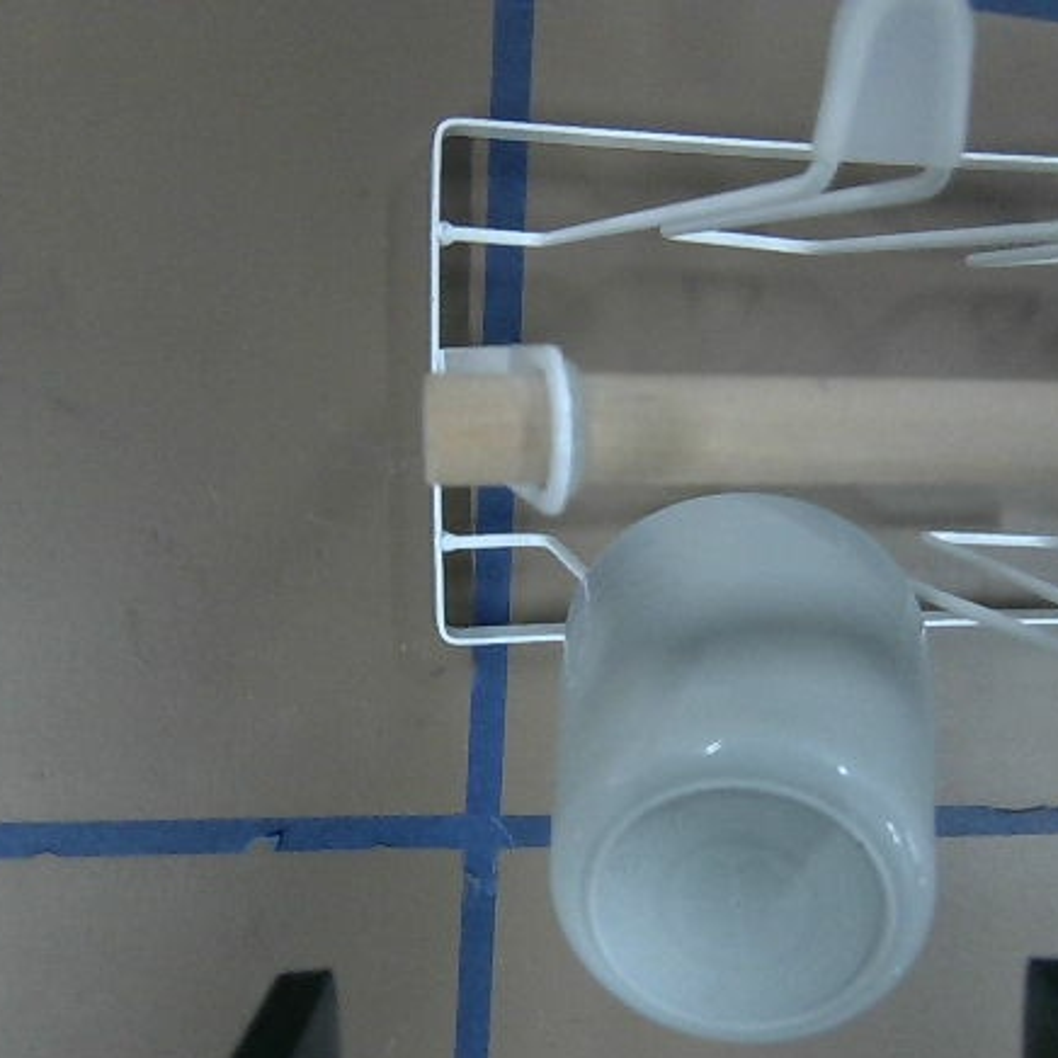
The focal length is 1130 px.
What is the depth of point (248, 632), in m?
0.30
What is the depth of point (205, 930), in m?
0.31
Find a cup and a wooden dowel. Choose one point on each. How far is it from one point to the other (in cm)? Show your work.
Cup: pixel (743, 818), depth ≈ 16.0 cm
Wooden dowel: pixel (658, 430), depth ≈ 13.0 cm
Difference across the image ≈ 5.3 cm
Depth difference = 16.0 − 13.0 = 3.0 cm
Total distance = √(difference across the image² + depth difference²) = √(5.3² + 3.0²) = 6.1 cm
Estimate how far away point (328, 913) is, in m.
0.32
